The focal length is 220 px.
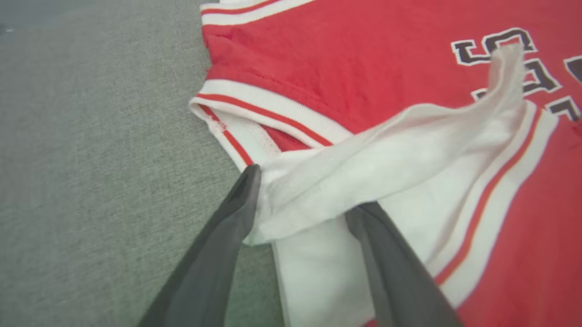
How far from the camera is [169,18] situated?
0.526 ft

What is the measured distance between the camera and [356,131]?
11.5 centimetres

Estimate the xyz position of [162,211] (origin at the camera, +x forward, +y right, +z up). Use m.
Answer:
(0.103, -0.061, -0.027)

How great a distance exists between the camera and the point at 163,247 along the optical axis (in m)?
0.097

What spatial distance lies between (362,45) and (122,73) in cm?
15.5

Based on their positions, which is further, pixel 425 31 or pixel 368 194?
pixel 425 31

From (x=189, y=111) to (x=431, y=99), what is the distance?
5.44 inches

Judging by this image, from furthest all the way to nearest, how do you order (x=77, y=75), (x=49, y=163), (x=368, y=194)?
1. (x=77, y=75)
2. (x=49, y=163)
3. (x=368, y=194)

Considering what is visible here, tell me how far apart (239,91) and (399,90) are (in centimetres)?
9.2

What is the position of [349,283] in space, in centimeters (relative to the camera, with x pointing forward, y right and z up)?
(9.2, 2.4, -5.4)

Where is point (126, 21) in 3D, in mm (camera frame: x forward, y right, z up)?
(162, -125, 101)

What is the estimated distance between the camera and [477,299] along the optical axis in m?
0.089

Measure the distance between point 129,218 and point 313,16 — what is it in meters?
0.160

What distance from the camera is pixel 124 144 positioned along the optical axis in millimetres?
117

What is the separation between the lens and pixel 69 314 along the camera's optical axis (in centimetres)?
8.7

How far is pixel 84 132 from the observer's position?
0.121m

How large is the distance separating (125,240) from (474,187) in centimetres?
16.3

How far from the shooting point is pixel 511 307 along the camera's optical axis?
0.088m

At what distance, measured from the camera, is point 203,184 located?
0.108 metres

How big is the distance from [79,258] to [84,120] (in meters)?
0.077

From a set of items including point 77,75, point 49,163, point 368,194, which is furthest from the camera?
point 77,75

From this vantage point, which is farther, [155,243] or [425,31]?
[425,31]

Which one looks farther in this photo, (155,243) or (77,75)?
(77,75)
